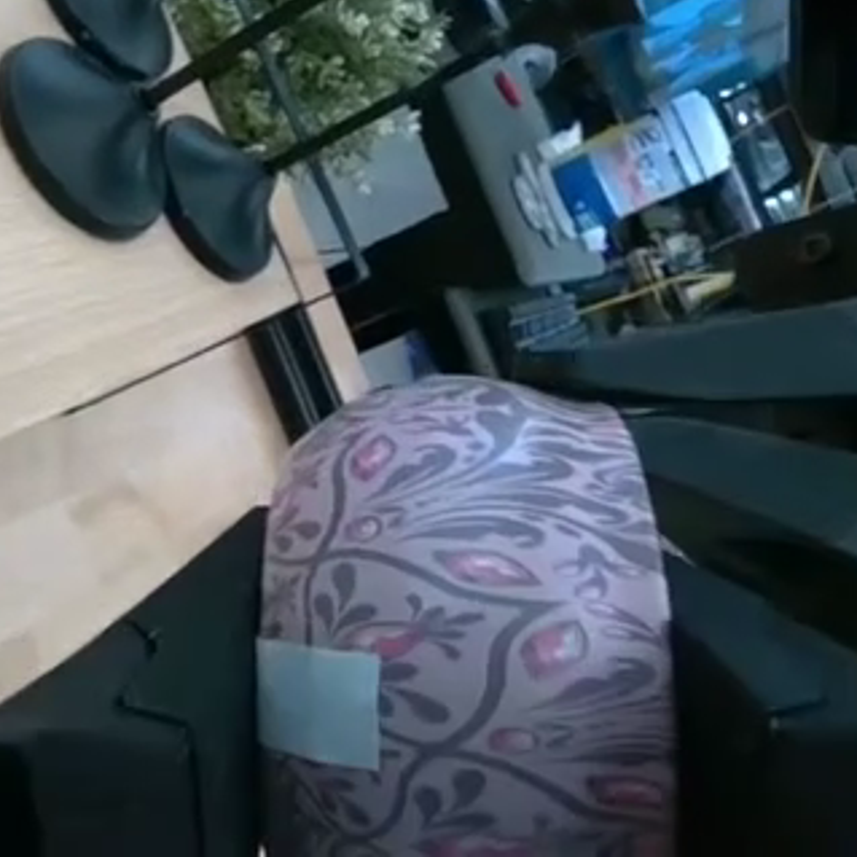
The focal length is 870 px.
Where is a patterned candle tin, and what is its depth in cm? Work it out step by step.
Location: (474, 603)
Opposite edges: (261, 616), (670, 616)
Apparent size = 670 - 261 = 409 px
Actual size ≈ 3.6 cm
Distance from the camera = focal length × actual size / apparent size = 870 × 3.6 / 409 = 7.7 cm
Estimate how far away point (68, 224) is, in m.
0.263
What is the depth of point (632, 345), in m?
0.096
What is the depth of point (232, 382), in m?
0.597
